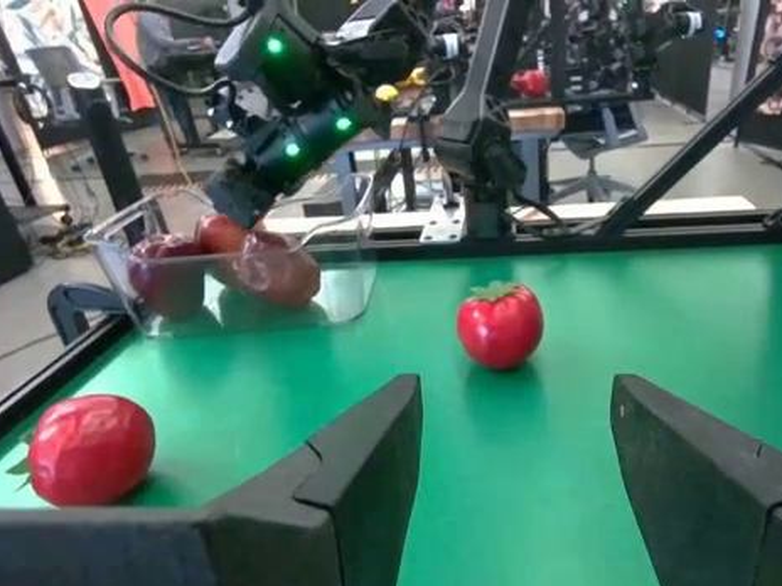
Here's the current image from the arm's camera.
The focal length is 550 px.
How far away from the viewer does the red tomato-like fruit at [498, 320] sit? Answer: 415 millimetres
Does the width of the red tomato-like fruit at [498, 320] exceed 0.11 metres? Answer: No
